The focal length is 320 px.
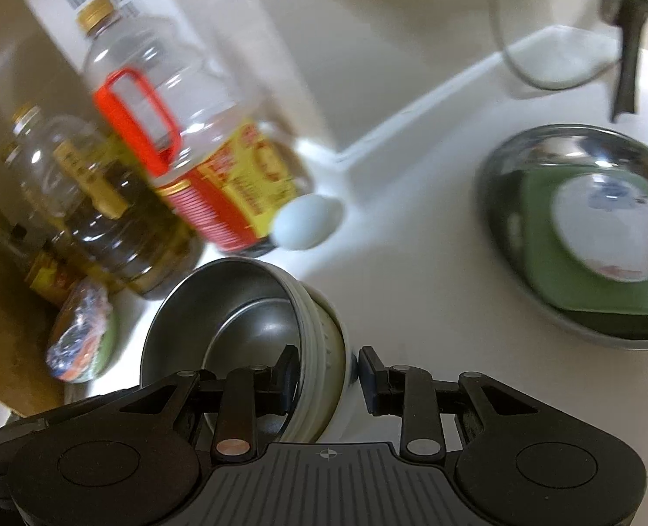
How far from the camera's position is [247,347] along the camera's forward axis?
0.174m

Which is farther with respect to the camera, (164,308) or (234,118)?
(234,118)

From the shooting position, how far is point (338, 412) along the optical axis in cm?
11.3

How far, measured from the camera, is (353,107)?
0.251 meters

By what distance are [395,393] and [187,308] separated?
0.117 metres

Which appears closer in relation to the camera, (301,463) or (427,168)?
(301,463)

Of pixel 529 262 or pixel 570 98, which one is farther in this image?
pixel 570 98

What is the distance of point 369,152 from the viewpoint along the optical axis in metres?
0.266

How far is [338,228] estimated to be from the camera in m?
0.301

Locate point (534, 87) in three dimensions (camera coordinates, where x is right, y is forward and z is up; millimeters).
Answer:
(245, 281, 210)

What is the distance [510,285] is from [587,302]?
59mm

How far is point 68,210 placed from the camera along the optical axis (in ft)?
0.850

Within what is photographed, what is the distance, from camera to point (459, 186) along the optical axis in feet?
0.891

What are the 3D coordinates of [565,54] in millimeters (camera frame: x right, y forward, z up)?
(369, 317, 328)

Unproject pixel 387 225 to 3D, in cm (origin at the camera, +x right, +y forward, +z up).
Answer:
(5.5, 27.8, 3.2)

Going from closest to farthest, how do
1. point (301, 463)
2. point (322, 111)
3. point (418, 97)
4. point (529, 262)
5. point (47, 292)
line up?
1. point (301, 463)
2. point (529, 262)
3. point (322, 111)
4. point (418, 97)
5. point (47, 292)

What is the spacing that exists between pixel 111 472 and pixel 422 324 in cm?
20.3

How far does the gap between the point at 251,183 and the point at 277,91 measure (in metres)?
0.090

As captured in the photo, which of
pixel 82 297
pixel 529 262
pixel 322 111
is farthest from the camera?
pixel 82 297

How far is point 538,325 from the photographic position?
17.4 cm

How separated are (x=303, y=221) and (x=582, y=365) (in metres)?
0.243

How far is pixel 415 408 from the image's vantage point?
0.232 feet

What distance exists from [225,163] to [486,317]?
0.226 m
